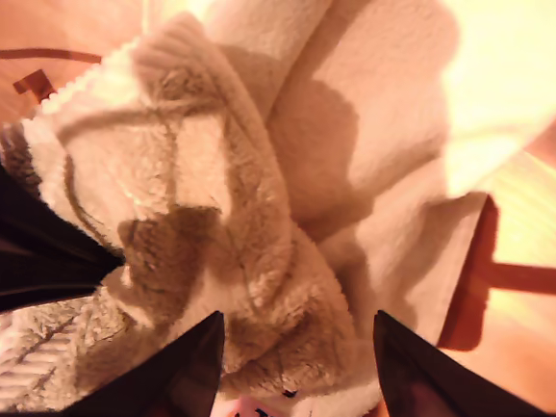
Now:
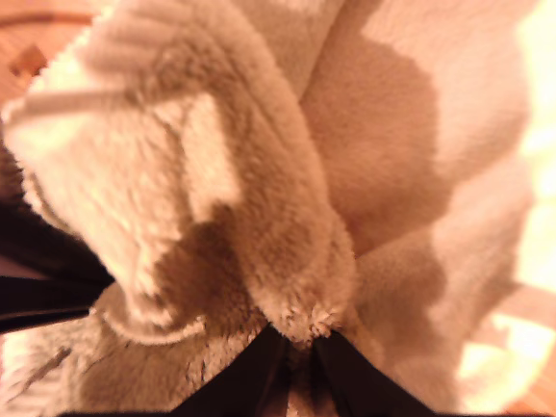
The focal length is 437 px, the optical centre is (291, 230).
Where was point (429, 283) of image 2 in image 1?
[360, 268]
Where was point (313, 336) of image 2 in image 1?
moved
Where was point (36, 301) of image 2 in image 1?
[31, 273]
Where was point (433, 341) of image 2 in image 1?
[362, 313]
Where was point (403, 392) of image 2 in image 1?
on the gripper
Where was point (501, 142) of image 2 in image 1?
[412, 158]
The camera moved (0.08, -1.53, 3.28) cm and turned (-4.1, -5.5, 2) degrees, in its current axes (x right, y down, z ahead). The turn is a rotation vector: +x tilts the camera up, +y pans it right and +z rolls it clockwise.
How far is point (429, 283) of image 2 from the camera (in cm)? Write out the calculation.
Match in image 1: (360, 268)
Lens distortion: small
Corrected for the turn = (360, 268) rotated by (4.1, 5.5, -2) degrees = (404, 234)
Shift in y = 234 − 283 = -49 px
Pixels from centre = 234 − 230 = 4 px
Depth = (focal length × move down − pixels from centre × move ahead) / shift = (437 × (-1.53) − 4 × 3.28) / (-49) = (-668.61 − 13.12) / (-49) = -681.73 / (-49) = 13.9 cm
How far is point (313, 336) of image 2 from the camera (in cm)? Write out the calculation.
Match in image 1: it moved, so can't triangulate
Estimated depth ≈ 11.2 cm
